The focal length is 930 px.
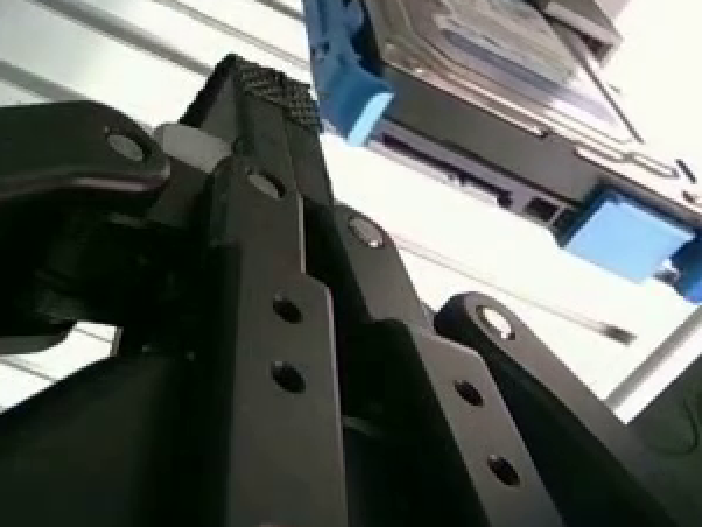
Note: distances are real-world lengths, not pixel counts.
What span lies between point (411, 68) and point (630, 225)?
7.2cm

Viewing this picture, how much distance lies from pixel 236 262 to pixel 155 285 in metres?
0.018

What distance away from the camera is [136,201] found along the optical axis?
10.5cm

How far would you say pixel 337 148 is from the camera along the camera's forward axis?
41.4 cm

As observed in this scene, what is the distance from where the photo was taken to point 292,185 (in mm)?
128

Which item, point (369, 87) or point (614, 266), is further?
point (614, 266)

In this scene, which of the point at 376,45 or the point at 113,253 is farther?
the point at 376,45

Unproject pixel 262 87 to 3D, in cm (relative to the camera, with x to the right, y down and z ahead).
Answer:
(-1.5, -3.0, 15.7)

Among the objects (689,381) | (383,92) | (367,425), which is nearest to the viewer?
(367,425)

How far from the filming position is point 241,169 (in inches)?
4.81

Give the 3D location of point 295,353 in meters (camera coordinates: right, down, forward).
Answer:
(-0.005, 0.008, 0.089)

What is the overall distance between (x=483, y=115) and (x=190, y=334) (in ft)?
0.484

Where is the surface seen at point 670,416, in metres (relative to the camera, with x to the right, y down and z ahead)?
(0.554, 0.264, 1.780)

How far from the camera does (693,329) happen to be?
502mm

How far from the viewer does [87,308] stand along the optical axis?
0.109 metres

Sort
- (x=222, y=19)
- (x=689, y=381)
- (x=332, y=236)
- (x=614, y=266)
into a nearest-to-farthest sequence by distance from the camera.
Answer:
(x=332, y=236)
(x=614, y=266)
(x=222, y=19)
(x=689, y=381)

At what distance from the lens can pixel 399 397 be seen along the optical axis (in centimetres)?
9.9

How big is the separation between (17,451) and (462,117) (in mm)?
173

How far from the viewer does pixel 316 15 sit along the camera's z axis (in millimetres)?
265

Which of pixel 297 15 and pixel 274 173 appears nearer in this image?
pixel 274 173

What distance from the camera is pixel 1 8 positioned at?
355 mm

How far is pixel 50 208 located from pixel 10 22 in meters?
0.299

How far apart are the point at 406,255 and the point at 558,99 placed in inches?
7.85
